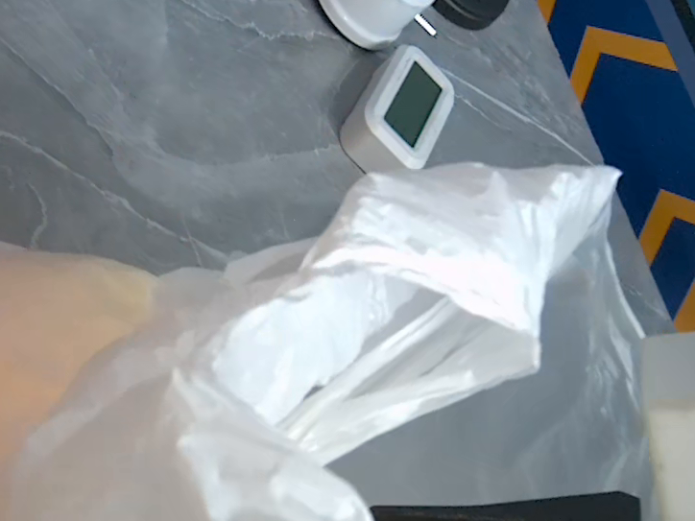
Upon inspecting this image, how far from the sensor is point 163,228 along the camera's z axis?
1.151 feet

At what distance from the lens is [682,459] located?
133 mm

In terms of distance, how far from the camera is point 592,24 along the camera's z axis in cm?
74.5

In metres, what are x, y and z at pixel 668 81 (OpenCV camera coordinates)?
(0.278, -0.147, 0.719)

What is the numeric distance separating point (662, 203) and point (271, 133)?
1.527 feet

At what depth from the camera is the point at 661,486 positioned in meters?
0.136

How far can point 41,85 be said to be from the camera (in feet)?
1.077

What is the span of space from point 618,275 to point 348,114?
0.985ft

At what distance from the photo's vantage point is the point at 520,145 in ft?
1.985

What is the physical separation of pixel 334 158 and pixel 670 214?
419mm

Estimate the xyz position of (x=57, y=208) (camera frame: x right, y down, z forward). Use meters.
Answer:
(-0.149, -0.026, 0.312)

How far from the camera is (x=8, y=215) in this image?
11.53 inches

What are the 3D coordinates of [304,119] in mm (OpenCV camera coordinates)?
(-33, -86, 449)

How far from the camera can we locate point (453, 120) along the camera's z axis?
55.6 cm

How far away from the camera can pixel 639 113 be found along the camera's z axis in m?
0.737

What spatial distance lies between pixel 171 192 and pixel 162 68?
75mm
